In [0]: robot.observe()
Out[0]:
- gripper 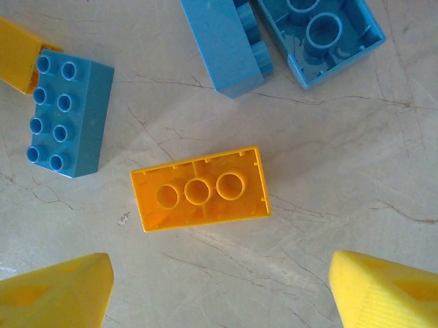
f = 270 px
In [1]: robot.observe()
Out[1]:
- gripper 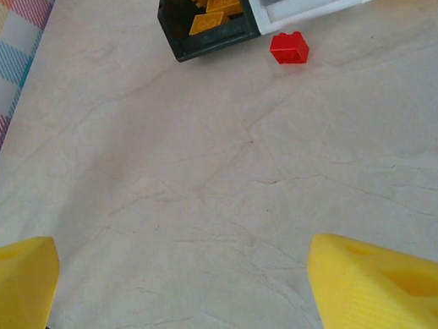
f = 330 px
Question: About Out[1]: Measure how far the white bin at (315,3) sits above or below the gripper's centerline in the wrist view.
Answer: up: 3.6 cm

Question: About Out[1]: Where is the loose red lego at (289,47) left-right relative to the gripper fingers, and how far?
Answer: right: 11.7 cm

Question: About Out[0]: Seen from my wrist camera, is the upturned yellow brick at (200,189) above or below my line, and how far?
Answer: up: 0.5 cm

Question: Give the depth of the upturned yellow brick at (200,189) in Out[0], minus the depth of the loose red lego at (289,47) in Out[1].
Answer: -22.2 cm

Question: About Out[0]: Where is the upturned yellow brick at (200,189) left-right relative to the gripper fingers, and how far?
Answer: left: 0.9 cm

